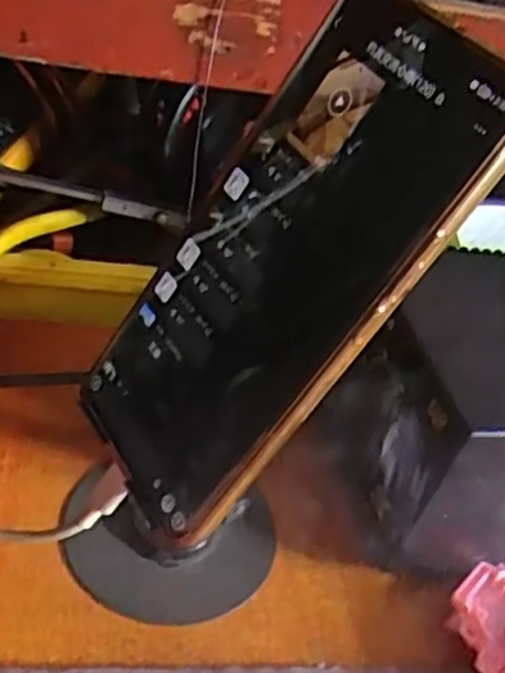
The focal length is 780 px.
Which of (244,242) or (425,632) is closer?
(244,242)

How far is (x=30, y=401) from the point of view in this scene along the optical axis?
34.1 cm

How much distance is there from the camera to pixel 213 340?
0.781 feet

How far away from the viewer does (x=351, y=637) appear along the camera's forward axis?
28.9cm

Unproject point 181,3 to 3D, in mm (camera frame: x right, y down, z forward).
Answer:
(-27, -126, 301)

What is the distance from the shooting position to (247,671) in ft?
0.876

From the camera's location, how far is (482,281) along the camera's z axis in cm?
45.3

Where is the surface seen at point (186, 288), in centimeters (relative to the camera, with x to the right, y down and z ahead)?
(-2.1, -1.5, 25.1)

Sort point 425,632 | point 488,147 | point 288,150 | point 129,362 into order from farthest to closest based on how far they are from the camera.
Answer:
point 425,632, point 129,362, point 288,150, point 488,147

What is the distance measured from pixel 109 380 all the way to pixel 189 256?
0.054m

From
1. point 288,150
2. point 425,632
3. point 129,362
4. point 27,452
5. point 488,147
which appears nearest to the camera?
point 488,147

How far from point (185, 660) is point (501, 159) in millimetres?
193

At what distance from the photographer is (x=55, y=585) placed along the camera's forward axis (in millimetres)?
284

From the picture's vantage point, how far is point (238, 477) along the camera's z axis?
22.7cm

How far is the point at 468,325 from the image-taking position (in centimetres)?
46.9

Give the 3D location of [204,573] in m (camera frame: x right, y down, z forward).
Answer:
(-0.019, 0.096, 0.313)

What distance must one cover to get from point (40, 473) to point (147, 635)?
82mm

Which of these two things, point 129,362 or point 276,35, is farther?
point 276,35

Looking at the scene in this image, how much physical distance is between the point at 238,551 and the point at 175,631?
4.6 centimetres

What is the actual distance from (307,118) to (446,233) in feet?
0.190

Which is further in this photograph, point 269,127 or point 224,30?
point 224,30

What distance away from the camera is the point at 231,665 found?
0.268 meters

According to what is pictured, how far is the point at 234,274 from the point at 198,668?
0.443ft
